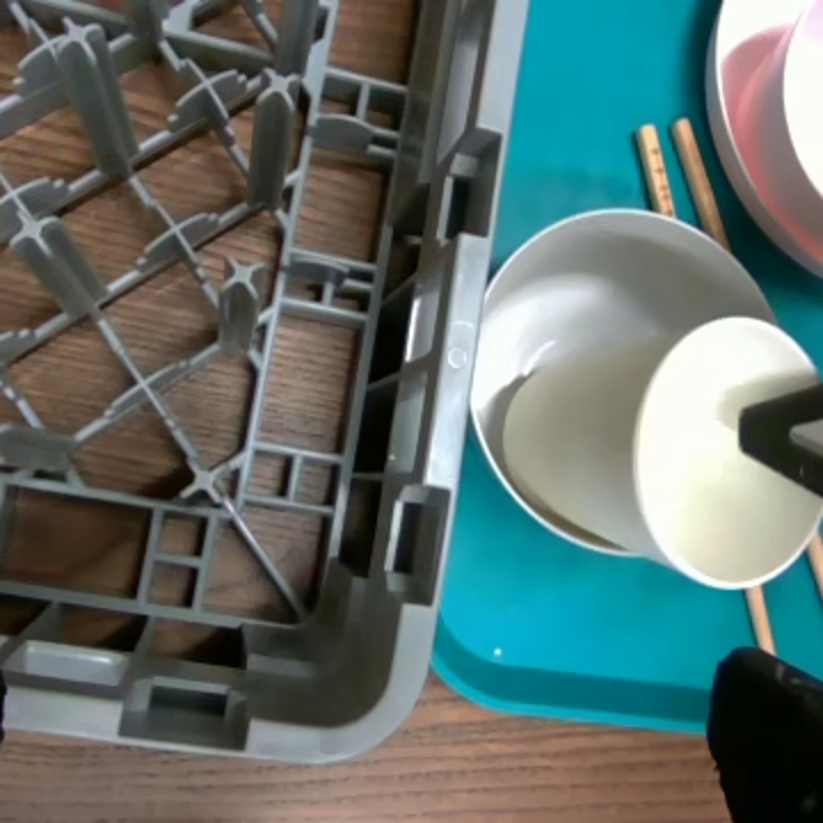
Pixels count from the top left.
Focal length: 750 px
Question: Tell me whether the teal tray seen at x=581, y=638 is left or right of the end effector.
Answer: Hmm, right.

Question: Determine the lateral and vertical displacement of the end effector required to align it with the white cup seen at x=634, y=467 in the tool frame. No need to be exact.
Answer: Go 8 cm right and 3 cm down.

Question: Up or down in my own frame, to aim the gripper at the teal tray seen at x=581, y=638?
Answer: Go down.

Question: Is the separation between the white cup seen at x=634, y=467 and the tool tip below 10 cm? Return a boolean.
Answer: false

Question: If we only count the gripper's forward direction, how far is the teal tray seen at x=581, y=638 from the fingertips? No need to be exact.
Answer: 15 cm more.

